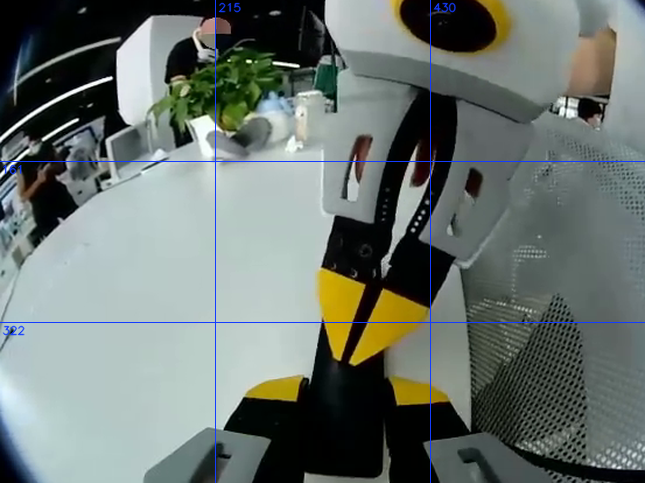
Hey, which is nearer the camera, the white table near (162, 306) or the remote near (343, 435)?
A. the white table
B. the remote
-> B. the remote
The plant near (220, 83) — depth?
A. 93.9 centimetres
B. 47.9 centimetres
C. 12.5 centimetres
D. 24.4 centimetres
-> B. 47.9 centimetres
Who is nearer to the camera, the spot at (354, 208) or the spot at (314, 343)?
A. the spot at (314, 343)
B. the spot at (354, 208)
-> B. the spot at (354, 208)
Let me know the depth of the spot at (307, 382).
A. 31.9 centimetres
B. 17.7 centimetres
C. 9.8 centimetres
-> C. 9.8 centimetres
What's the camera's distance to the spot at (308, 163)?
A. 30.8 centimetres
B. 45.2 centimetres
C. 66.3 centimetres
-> B. 45.2 centimetres
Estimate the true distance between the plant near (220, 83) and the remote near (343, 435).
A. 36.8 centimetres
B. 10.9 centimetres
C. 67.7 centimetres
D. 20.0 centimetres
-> C. 67.7 centimetres
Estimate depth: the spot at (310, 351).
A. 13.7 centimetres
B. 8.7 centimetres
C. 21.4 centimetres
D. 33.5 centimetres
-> A. 13.7 centimetres
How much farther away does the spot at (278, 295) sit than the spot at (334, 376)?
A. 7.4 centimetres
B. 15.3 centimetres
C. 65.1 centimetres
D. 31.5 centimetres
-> A. 7.4 centimetres
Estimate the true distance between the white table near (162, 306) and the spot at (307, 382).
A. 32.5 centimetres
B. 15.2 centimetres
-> B. 15.2 centimetres
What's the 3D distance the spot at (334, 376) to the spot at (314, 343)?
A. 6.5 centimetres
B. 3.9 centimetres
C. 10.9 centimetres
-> B. 3.9 centimetres
